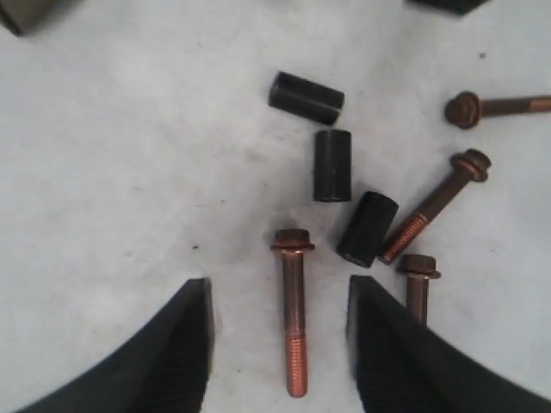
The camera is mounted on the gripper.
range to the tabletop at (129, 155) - 0.199 metres.
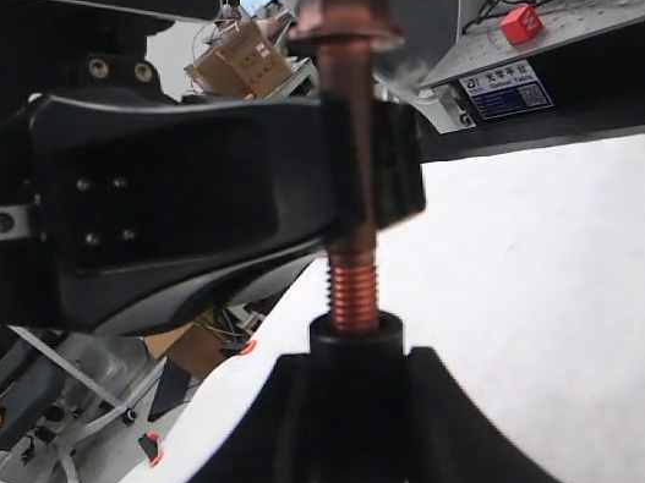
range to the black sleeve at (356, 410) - 0.107 metres.
